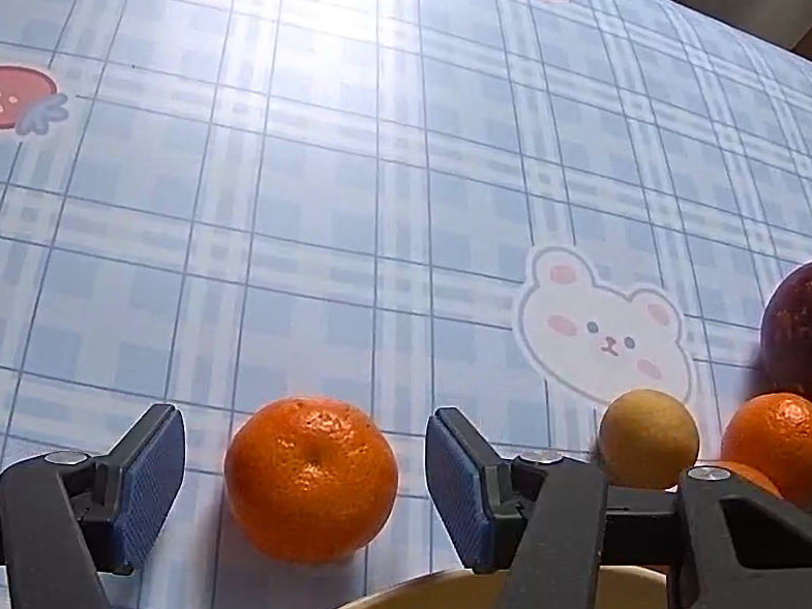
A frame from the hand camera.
The z-distance from the camera to the tangerine is 0.143 m.
The breadth of the tangerine is about 0.035 m.
